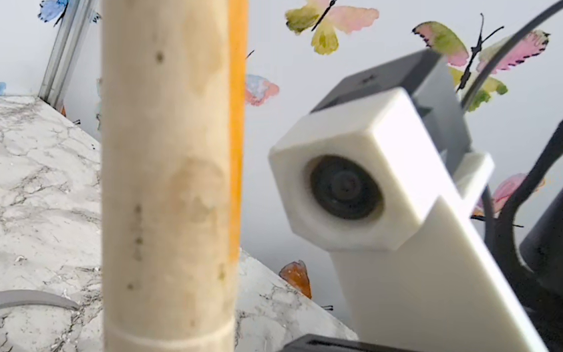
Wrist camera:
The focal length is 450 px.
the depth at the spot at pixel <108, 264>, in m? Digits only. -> 0.056
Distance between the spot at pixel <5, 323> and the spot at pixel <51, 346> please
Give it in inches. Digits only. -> 1.6
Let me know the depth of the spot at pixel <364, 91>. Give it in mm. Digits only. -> 109
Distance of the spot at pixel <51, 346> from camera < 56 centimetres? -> yep
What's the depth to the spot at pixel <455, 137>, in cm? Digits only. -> 11.8
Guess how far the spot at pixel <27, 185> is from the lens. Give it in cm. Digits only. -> 47.7
